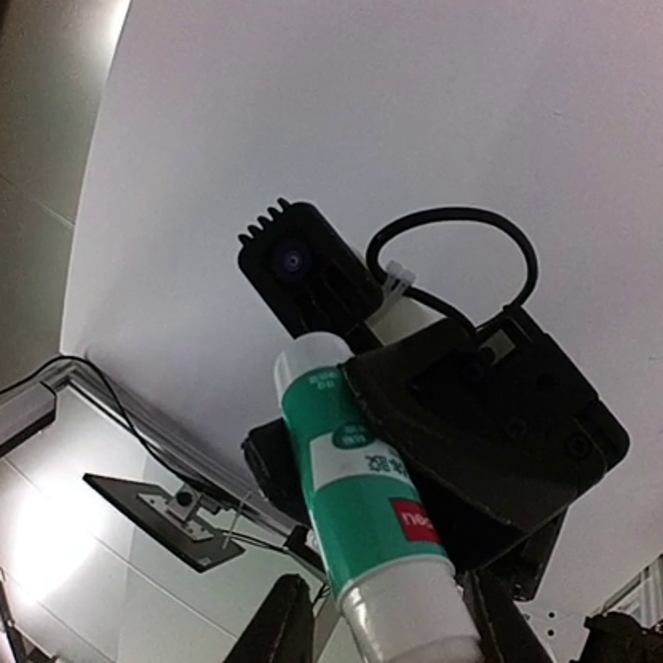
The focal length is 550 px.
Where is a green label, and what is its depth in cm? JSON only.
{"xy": [371, 521], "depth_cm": 8.3}
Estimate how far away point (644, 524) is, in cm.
61.2
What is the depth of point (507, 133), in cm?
49.9
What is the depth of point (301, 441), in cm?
10.2
